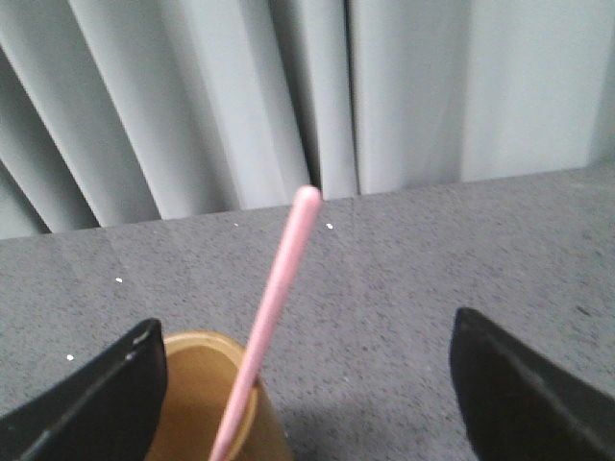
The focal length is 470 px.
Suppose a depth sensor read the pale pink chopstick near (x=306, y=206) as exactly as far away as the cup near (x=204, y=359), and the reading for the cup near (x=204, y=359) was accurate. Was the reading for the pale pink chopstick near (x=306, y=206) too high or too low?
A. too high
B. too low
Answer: A. too high
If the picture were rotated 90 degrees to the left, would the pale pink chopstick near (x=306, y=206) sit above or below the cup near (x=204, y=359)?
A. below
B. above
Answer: B. above
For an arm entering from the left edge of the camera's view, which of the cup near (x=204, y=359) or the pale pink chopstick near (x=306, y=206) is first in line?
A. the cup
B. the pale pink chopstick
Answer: A. the cup
